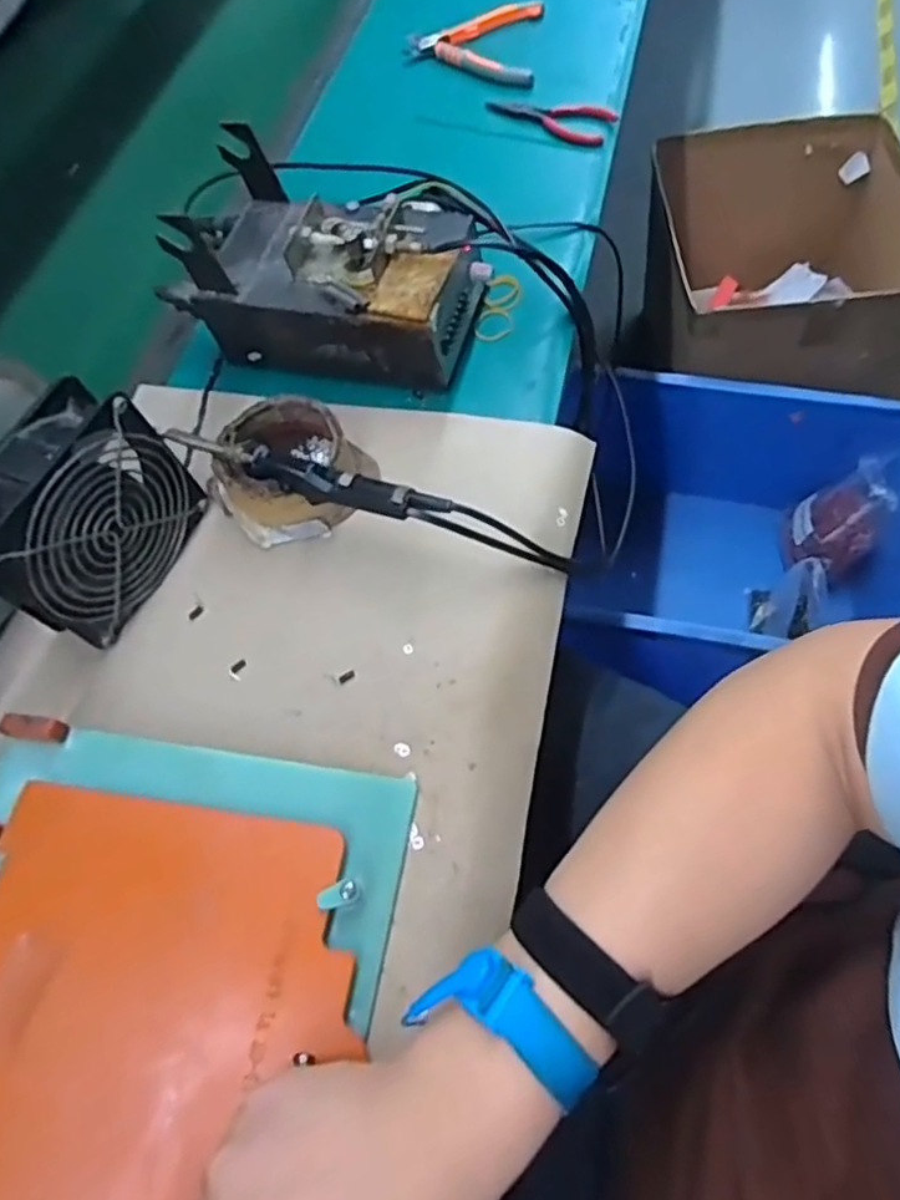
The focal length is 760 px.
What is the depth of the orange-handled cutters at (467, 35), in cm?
77.7
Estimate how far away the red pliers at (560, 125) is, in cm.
70.6
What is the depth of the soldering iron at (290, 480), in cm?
46.4
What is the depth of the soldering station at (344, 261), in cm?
55.8
